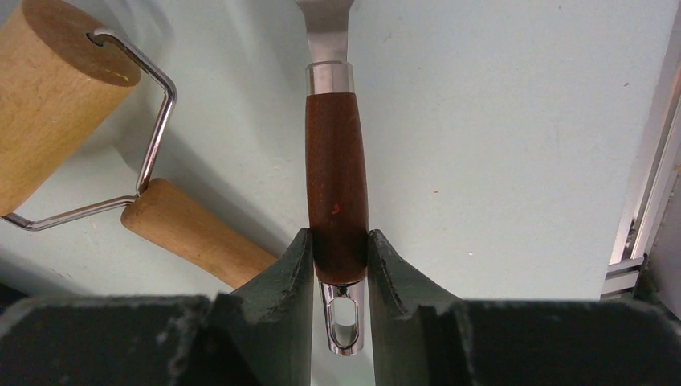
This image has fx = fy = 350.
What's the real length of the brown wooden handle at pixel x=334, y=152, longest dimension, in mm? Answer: Roughly 73 millimetres.
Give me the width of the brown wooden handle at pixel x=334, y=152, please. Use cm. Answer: Roughly 2.2 centimetres.
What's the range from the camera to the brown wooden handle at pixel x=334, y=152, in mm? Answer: About 127 millimetres.
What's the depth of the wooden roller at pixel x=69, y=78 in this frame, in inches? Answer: Estimated at 4.6 inches.
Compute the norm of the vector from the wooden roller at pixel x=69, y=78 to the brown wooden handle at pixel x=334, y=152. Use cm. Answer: About 9.3 centimetres apart.
